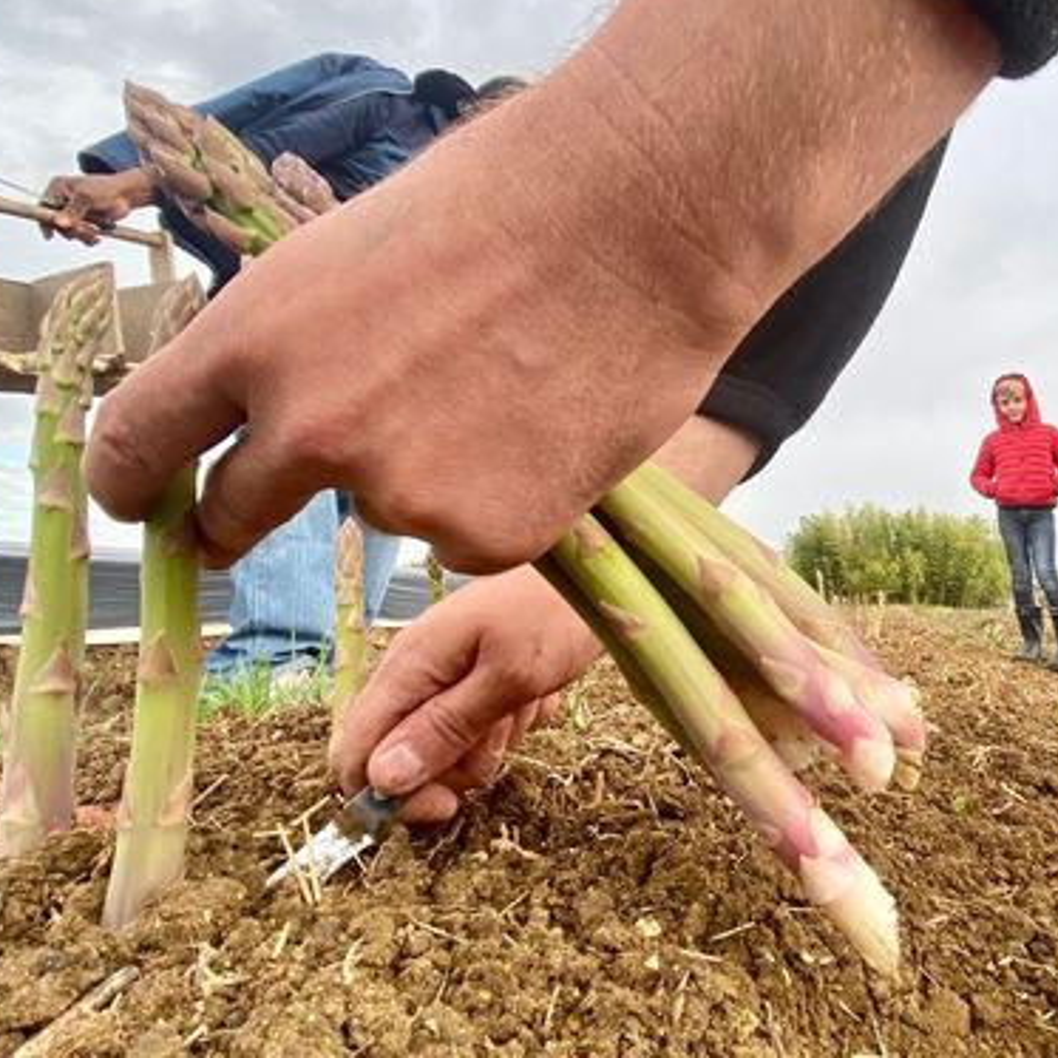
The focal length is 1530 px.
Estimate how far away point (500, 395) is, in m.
0.489
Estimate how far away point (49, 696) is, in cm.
62.7
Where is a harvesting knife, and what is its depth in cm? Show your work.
Pixel: (341, 838)
Endpoints: (268, 886), (395, 798)
Apparent size = sqrt((395 - 268)^2 + (886 - 798)^2) = 155 px
Actual size: about 6.5 cm
Distance = focal length * actual size / apparent size = 1530 * 6.5 / 155 = 64.2 cm
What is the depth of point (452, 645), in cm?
69.0
